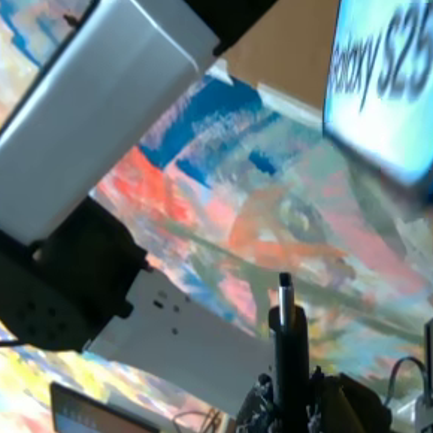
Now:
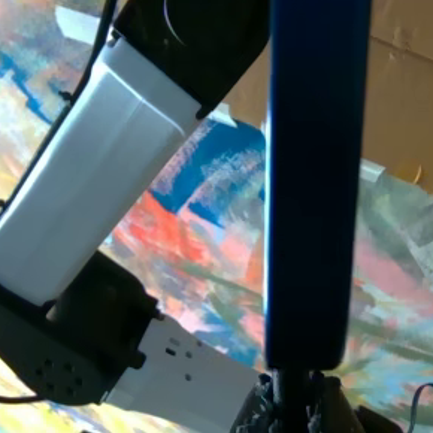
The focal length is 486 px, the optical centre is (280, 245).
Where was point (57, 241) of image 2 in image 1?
[49, 180]
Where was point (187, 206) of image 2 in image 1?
[174, 163]
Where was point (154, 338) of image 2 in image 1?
[142, 289]
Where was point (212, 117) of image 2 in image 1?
[210, 70]
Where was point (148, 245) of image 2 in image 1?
[132, 200]
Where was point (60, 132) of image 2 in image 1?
[61, 61]
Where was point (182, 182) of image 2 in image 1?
[172, 138]
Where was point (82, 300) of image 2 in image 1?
[70, 246]
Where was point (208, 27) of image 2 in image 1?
moved
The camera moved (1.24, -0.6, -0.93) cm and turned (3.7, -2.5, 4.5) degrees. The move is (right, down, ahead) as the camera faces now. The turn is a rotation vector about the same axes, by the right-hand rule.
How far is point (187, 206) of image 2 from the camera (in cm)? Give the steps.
In image 1: (174, 163)
Lens distortion: small
Corrected for the turn = (174, 163) rotated by (-3.7, 2.5, -4.5) degrees = (192, 203)
Shift in x = 192 − 187 = 5 px, too small to triangulate
Estimated depth ≈ 103.8 cm
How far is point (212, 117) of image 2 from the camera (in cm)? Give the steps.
In image 1: (210, 70)
Lens distortion: small
Corrected for the turn = (210, 70) rotated by (-3.7, 2.5, -4.5) degrees = (221, 111)
Shift in x = 221 − 212 = 9 px, too small to triangulate
Estimated depth ≈ 87.9 cm
